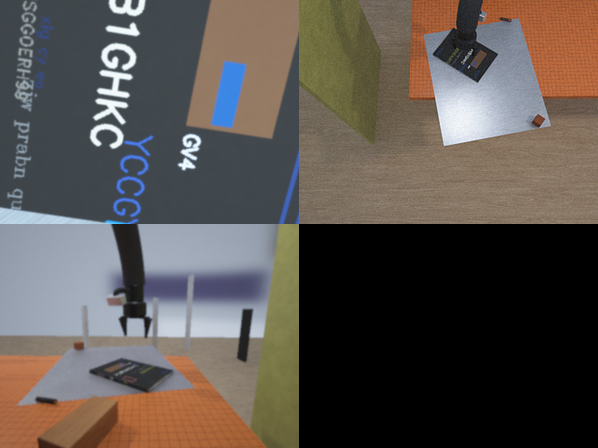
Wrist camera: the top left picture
Query: How much distance separates the camera from the book @ (106, 65)?
Options: 5.4 centimetres | 35.3 centimetres | 18.8 centimetres | 10.0 centimetres
Result: 18.8 centimetres
Query: Camera-to-point at (175, 211) range?
Options: 10.6 centimetres | 20.6 centimetres
Result: 20.6 centimetres
Query: Camera distance of the point at (39, 80)?
Options: 10.9 centimetres | 19.0 centimetres
Result: 19.0 centimetres
Query: What depth does the camera see the point at (231, 176) at?
Options: 9.5 centimetres | 2.1 centimetres | 4.5 centimetres | 20.1 centimetres
Result: 20.1 centimetres
Query: If you stretched a string from the point at (39, 80) straight to the book @ (106, 65), how long would it be?
Result: 2.2 centimetres.
Query: From the camera, how far is the point at (264, 121)?
Options: 34.4 centimetres | 19.4 centimetres | 11.0 centimetres
Result: 19.4 centimetres
Query: Estimate how far from the lens the point at (101, 15) is.
Options: 12.9 centimetres | 26.0 centimetres | 18.3 centimetres
Result: 18.3 centimetres
